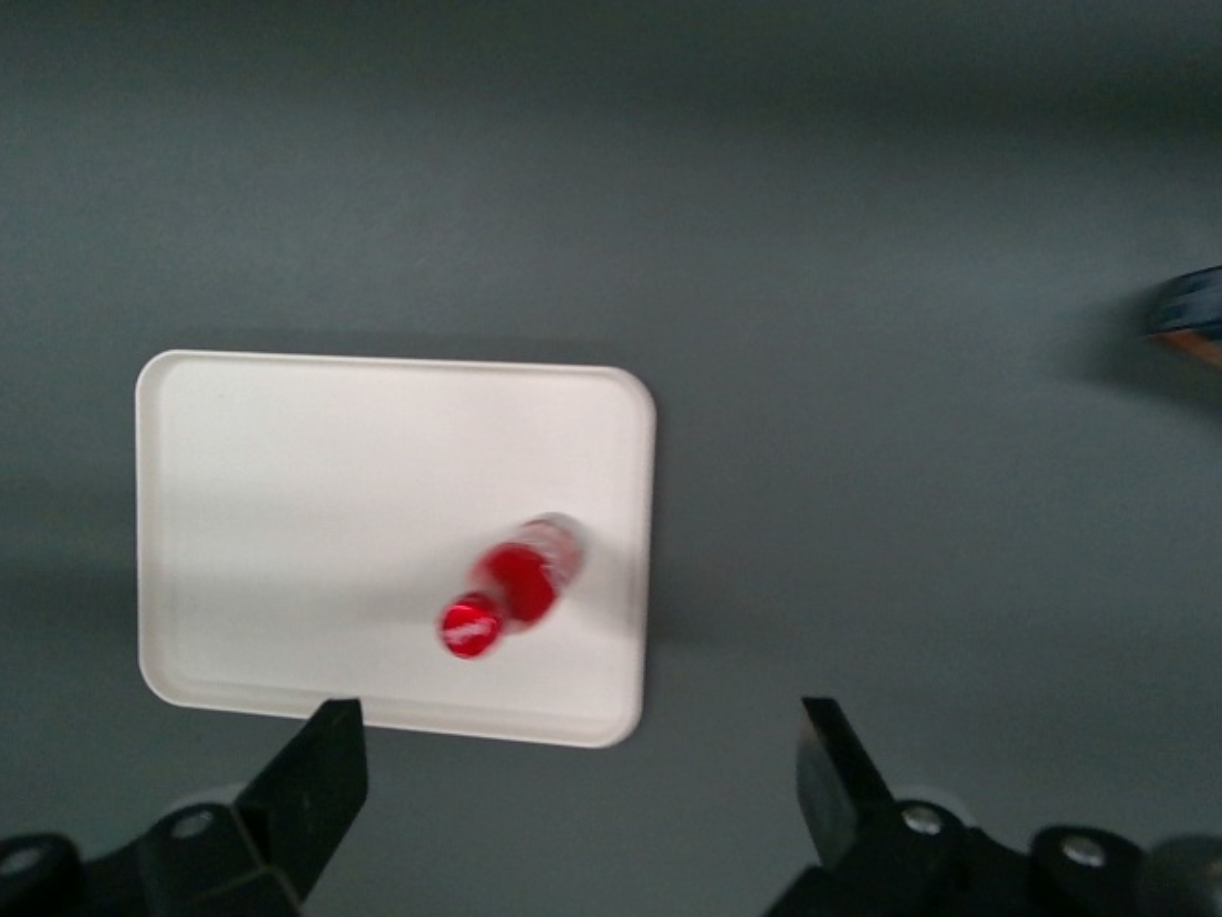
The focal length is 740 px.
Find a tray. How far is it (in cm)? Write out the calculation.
Position in the image: (287, 497)
Opposite edges: (138, 535), (650, 560)
Apparent span = √((650 − 138)² + (560 − 535)²) = 513 px
Physical span ≈ 37.6 cm
Depth = focal length × physical span / apparent span = 740 × 37.6 / 513 = 54.2 cm
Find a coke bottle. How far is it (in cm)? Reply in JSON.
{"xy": [514, 585], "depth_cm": 37.3}
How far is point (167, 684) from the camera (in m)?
0.546
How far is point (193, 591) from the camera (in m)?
0.539
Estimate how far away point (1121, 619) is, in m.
0.481
